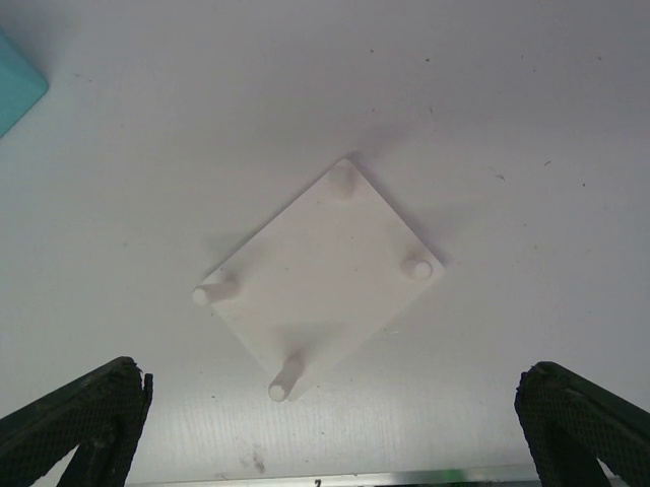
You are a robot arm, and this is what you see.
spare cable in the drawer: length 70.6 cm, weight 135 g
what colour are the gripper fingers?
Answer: black
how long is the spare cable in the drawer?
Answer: the spare cable is 70.6 cm long.
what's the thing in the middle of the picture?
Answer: a white plate with four pegs
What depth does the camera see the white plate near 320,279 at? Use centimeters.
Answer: The distance between the camera and the white plate near 320,279 comes out to 31.2 centimetres.
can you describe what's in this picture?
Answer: a square white plate with a peg near each corner lies on a pale surface between two dark gripper fingers, with part of a teal object at the upper left.
